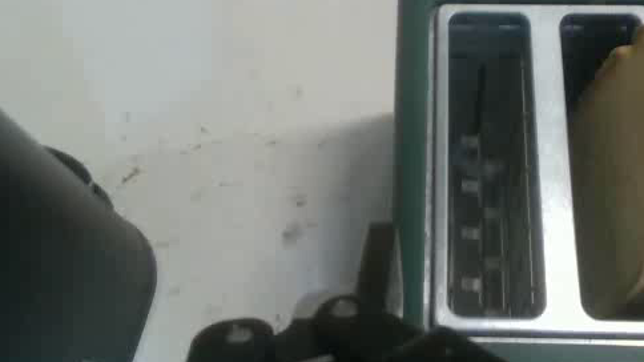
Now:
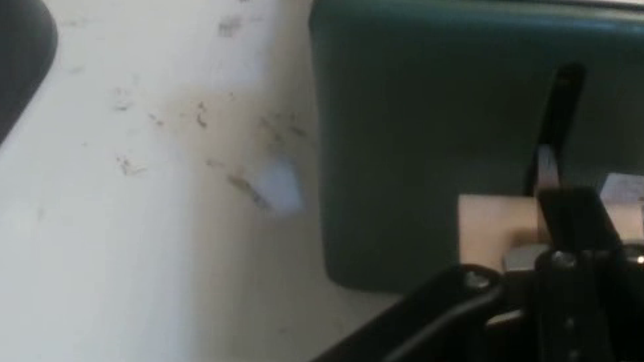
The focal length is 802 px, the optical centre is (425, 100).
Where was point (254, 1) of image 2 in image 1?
[309, 205]
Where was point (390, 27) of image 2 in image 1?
out of view
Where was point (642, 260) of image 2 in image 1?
out of view
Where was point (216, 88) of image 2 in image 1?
[287, 299]
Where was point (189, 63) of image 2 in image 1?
[263, 275]
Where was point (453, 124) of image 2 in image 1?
out of view
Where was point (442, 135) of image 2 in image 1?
out of view
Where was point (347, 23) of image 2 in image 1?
out of view
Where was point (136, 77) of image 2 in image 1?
[223, 295]
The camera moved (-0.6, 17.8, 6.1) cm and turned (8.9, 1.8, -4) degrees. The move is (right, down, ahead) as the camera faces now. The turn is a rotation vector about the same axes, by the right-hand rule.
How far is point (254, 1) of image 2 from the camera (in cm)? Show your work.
Match in image 1: (309, 205)
Lens distortion: small
With the camera's turn undone = (309, 205) rotated by (-8.9, -1.8, 4) degrees = (267, 327)
Disparity in y = 327 - 1 = 326 px
Pixels from centre = 327 - 100 = 227 px
Depth = (focal length × move down - pixels from centre × move ahead) / disparity = (802 × 17.8 - 227 × 6.1) / 326 = (14275.6 - 1384.7) / 326 = 12890.9 / 326 = 39.5 cm
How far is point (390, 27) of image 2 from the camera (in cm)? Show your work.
Match in image 1: out of view, so can't triangulate
Depth by eye ≈ 18.5 cm
